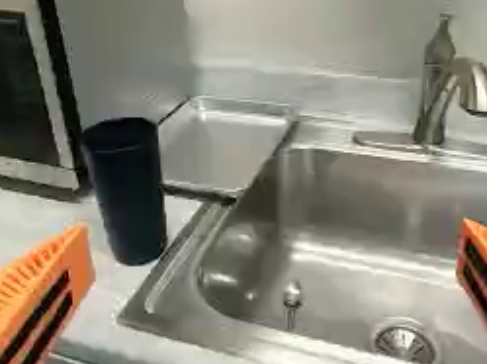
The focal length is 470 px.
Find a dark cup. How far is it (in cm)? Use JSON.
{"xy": [128, 216], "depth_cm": 54.9}
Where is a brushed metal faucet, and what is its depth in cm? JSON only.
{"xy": [468, 79], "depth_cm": 59.7}
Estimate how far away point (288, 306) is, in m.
0.779
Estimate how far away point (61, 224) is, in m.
0.654
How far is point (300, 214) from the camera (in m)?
0.878
